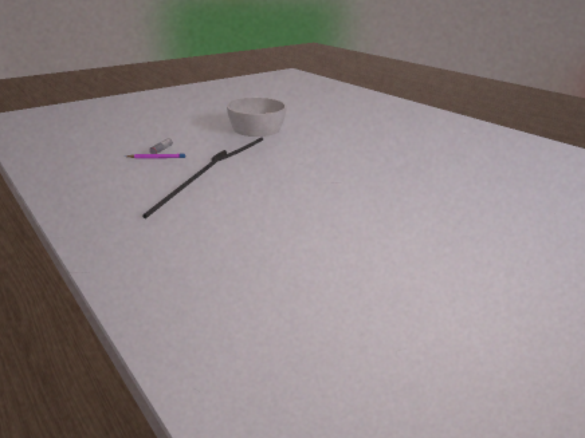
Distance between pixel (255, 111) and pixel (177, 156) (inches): 9
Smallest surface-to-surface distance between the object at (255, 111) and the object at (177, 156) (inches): 5
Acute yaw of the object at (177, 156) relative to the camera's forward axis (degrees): 83
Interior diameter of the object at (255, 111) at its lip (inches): 4
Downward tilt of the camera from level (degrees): 30
